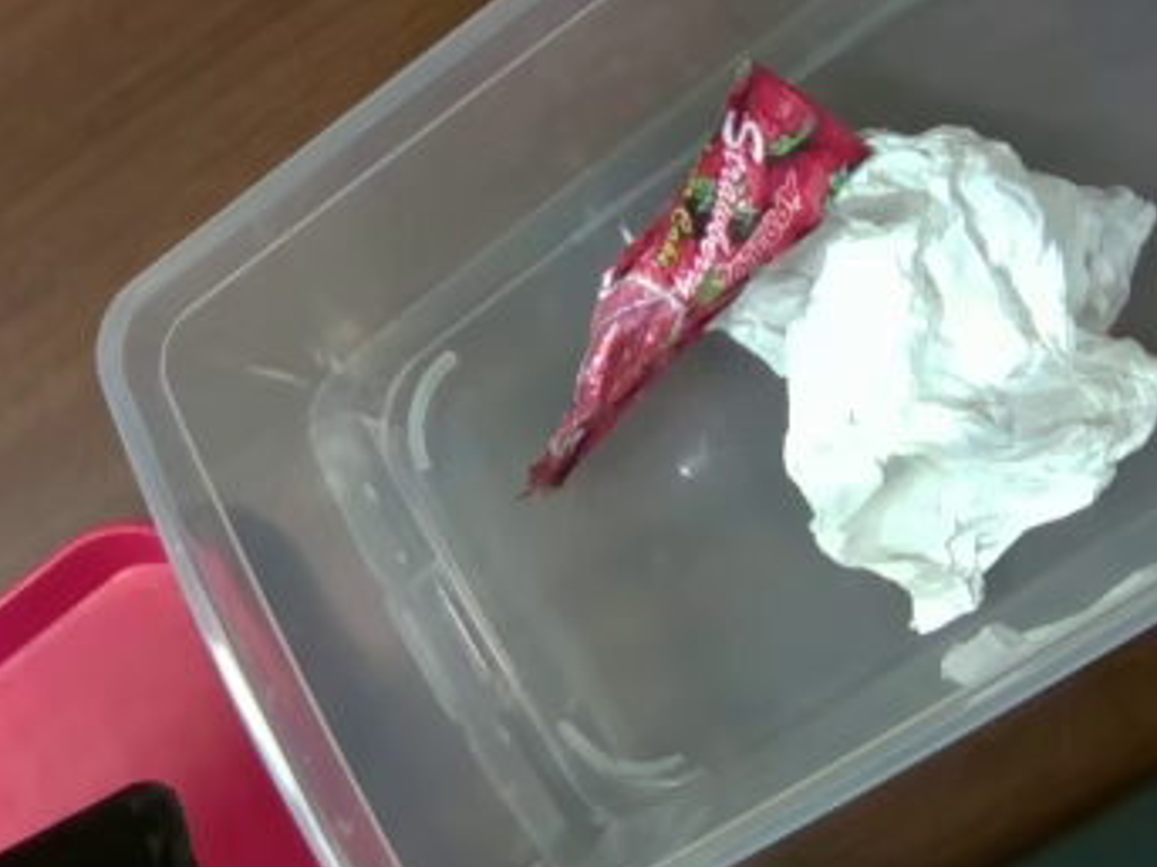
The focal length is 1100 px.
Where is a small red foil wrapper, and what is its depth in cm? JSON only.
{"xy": [780, 153], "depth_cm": 29.5}
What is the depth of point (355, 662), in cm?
33.1
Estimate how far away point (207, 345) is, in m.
0.281
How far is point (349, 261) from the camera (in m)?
0.296
